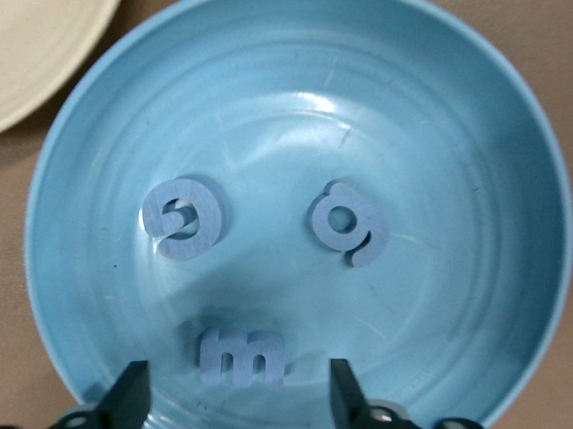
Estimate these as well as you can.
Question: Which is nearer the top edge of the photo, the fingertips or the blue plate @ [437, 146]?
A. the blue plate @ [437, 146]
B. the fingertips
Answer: A.

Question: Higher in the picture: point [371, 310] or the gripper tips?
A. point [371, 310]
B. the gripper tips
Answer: A.

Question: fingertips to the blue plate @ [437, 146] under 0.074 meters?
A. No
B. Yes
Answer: A.

